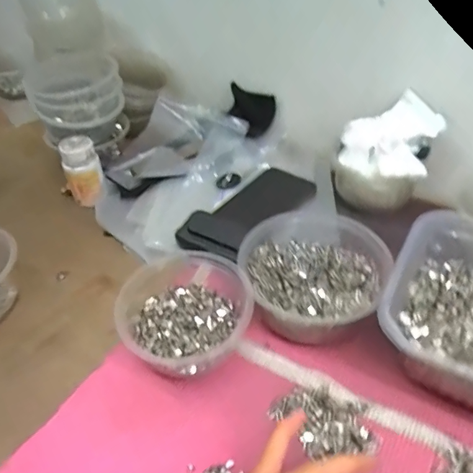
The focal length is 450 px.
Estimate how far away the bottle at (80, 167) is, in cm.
57.5
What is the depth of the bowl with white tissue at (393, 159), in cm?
55.6
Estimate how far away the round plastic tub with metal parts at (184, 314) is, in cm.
40.8
